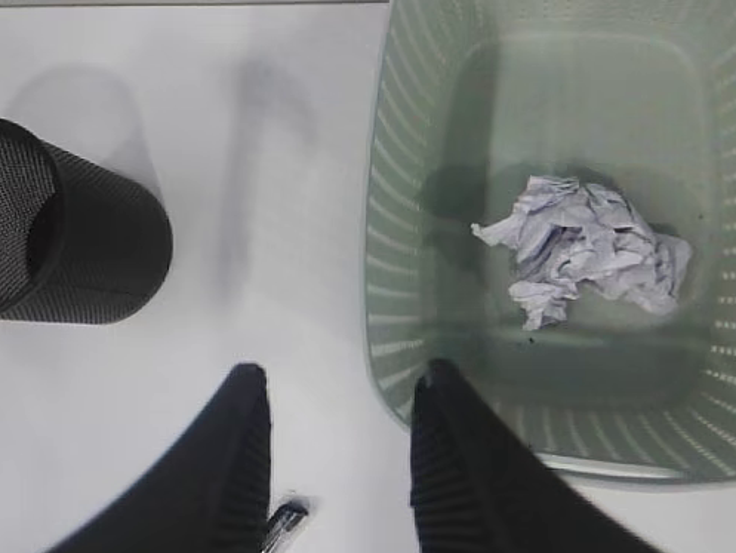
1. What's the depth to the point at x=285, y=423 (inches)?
14in.
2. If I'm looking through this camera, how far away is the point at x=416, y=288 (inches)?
13in.
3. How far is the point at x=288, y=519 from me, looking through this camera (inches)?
14in.
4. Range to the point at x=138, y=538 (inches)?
3in.
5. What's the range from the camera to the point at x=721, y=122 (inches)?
13in.
